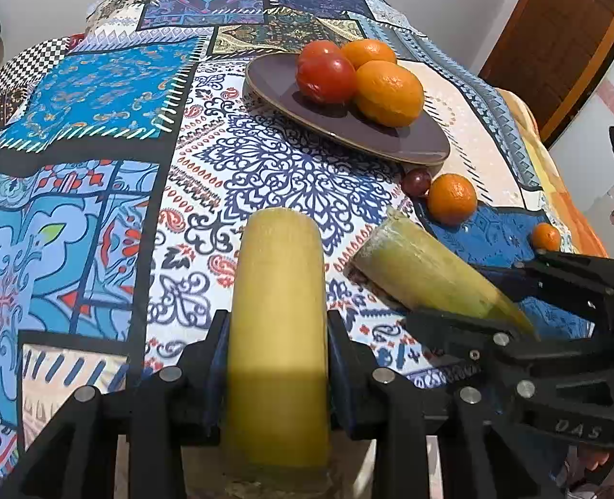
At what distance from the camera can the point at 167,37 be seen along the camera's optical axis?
30.4 centimetres

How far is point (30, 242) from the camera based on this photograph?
107 mm

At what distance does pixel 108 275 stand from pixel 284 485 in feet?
0.370

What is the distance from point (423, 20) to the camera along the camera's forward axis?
132.2cm

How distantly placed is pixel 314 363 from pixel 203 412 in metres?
0.039

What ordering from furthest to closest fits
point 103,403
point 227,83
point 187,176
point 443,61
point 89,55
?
point 443,61
point 89,55
point 227,83
point 187,176
point 103,403

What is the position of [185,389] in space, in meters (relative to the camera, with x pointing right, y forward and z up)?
(-0.033, 0.071, -0.040)

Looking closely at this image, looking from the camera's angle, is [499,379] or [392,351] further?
[392,351]

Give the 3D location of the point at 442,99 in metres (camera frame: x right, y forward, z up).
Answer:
(0.177, 0.315, 0.189)

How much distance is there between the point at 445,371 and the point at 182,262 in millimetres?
137

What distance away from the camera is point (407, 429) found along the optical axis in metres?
0.058

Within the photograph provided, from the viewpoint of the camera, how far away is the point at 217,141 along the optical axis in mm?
185

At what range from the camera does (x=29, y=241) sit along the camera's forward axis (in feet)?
0.353

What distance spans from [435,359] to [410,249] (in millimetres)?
55

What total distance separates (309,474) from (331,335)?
49 mm

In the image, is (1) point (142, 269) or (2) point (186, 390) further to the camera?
(1) point (142, 269)

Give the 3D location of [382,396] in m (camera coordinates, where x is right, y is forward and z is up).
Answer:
(0.021, 0.072, -0.040)

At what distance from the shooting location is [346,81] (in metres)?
0.206

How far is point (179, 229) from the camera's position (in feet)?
0.453

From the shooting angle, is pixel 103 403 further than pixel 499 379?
No

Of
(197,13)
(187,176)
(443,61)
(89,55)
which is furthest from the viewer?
(443,61)

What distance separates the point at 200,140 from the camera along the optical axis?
18.3 centimetres

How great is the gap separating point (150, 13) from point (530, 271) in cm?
56.1
